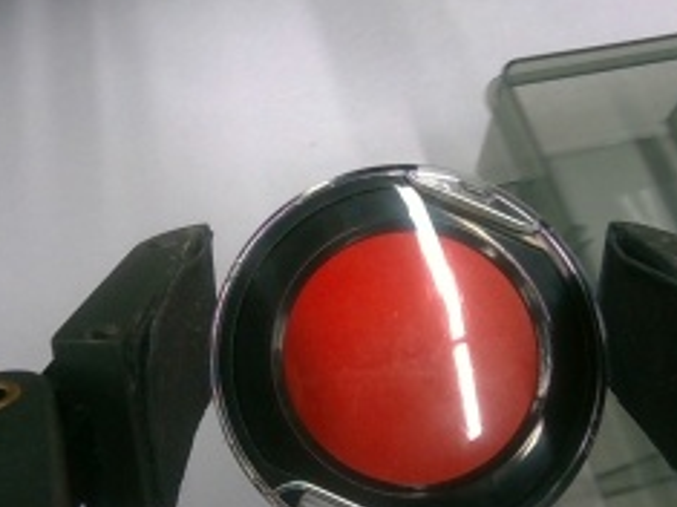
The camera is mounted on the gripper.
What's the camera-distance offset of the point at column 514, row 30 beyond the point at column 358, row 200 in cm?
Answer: 12.2
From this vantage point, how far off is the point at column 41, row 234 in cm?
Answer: 18.1
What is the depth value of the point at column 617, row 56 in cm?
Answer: 15.6
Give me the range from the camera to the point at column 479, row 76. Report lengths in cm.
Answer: 20.6
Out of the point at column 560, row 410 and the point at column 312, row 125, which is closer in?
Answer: point at column 560, row 410
